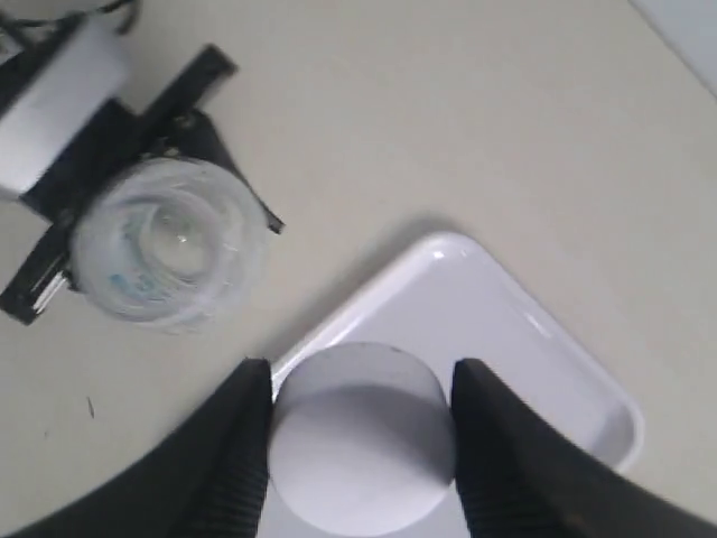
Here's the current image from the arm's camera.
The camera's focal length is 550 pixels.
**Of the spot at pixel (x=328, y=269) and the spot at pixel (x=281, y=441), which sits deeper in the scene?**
the spot at pixel (x=328, y=269)

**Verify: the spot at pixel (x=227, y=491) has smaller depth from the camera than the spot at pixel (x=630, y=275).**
yes

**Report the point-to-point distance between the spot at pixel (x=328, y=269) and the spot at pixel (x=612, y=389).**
20 cm

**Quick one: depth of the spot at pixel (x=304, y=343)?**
37 cm

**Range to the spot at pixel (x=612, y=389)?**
36 cm

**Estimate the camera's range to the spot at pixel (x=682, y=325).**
37 cm

